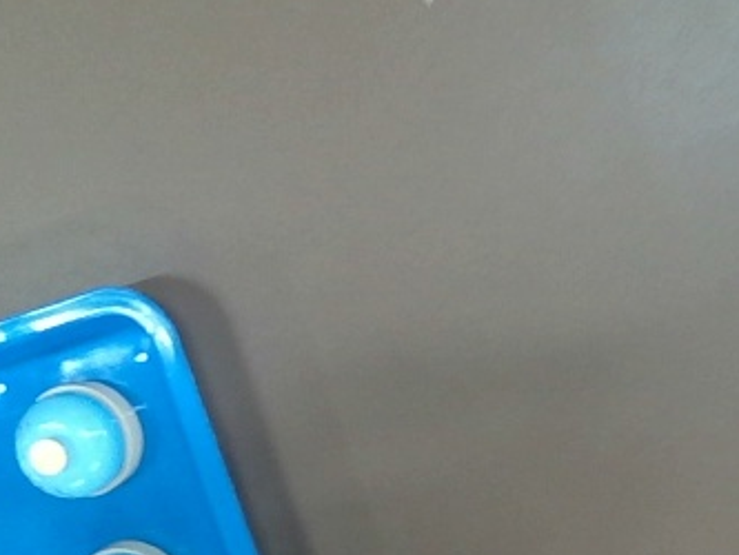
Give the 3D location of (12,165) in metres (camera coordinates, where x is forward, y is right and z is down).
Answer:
(0.501, -0.192, -0.059)

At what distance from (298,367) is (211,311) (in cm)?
5.6

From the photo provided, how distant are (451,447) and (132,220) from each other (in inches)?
8.34

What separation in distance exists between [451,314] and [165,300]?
0.158 meters

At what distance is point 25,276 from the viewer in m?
0.505

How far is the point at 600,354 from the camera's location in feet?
1.425

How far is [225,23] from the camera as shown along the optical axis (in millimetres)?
467

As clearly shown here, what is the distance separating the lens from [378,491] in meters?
0.469

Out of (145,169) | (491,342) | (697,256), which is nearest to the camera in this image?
(697,256)

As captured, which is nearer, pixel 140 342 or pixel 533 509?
pixel 533 509

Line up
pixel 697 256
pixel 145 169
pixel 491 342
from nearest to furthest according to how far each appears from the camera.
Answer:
pixel 697 256, pixel 491 342, pixel 145 169

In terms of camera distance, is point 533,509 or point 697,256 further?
point 533,509

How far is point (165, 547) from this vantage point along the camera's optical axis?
0.500m

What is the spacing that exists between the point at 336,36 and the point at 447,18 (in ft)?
0.187

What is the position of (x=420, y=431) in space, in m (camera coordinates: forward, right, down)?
(0.460, 0.028, 0.084)

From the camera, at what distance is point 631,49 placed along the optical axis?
16.58 inches

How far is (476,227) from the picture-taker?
0.445 metres

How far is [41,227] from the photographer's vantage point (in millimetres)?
500

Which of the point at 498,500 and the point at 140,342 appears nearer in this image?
the point at 498,500

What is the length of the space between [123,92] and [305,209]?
0.376ft

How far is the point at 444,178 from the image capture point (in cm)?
44.7

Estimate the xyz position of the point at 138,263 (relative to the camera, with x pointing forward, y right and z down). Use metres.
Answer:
(0.489, -0.124, -0.006)

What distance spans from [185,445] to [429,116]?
0.739 ft
